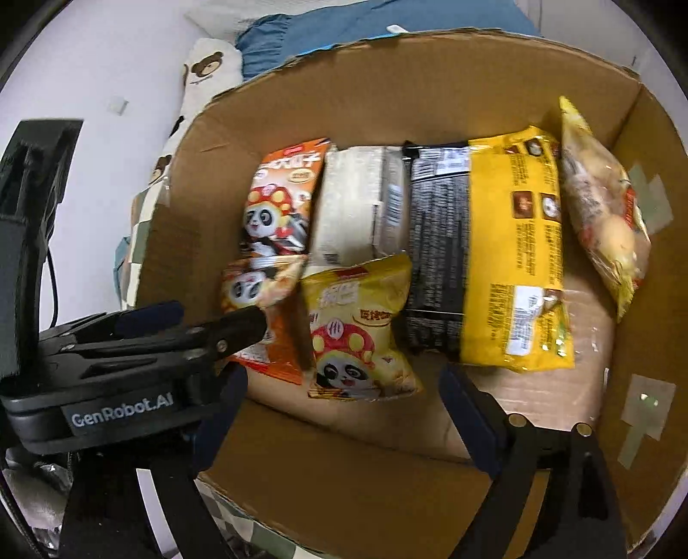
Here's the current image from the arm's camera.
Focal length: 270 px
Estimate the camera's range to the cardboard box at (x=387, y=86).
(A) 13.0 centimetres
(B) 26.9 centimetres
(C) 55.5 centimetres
A
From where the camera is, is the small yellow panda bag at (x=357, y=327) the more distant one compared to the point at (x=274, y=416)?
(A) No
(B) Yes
A
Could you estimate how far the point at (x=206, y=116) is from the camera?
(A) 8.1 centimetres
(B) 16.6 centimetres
B
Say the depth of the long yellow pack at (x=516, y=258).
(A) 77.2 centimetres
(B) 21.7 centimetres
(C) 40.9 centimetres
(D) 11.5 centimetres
D
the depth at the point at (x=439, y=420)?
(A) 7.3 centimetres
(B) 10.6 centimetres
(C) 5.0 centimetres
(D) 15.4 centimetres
D
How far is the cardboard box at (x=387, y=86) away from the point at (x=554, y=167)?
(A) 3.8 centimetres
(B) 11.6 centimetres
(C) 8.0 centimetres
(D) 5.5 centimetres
B
